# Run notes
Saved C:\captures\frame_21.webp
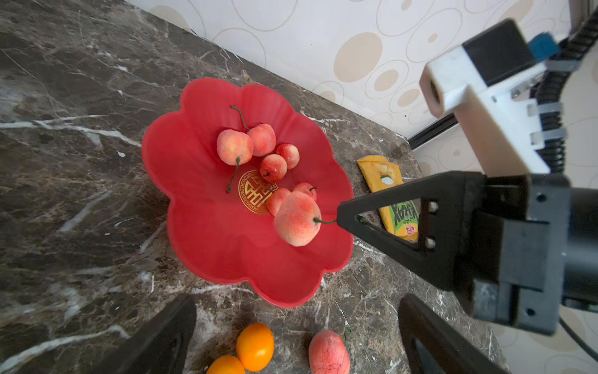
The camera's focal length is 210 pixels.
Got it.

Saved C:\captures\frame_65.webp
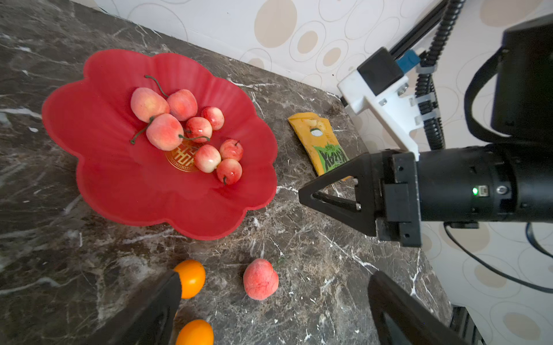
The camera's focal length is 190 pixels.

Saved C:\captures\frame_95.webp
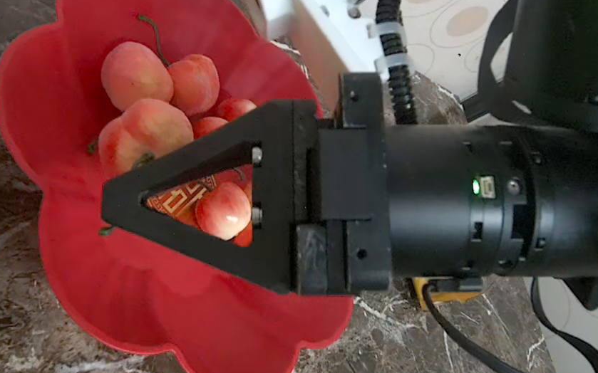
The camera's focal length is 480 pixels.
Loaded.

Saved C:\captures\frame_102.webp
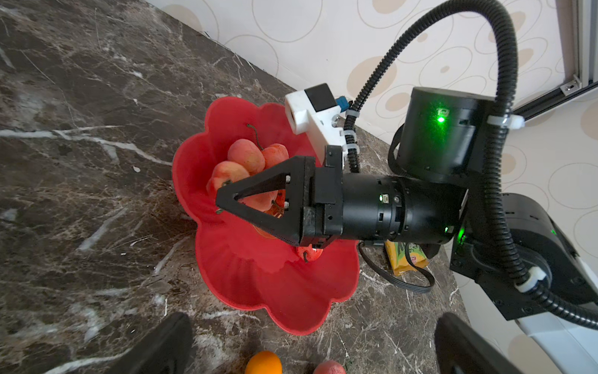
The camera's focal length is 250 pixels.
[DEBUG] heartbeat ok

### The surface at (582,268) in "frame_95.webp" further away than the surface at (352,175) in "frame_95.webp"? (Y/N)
Y

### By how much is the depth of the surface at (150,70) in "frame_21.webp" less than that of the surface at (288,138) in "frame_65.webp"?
18 cm

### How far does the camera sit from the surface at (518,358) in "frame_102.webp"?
60 cm

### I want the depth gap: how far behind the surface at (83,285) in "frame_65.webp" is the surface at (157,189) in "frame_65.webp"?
7 cm

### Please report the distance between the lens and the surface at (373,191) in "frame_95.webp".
15 cm

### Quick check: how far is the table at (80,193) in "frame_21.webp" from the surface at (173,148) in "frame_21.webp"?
8 cm

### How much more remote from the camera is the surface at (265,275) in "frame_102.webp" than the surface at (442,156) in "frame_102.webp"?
11 cm

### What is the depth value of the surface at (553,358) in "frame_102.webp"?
18 cm

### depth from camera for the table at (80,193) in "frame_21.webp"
17 cm

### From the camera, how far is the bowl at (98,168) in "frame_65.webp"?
18 cm

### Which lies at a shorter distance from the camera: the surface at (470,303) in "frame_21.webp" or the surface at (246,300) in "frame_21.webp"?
the surface at (470,303) in "frame_21.webp"

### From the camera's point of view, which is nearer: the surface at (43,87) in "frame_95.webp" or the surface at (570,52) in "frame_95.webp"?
the surface at (570,52) in "frame_95.webp"

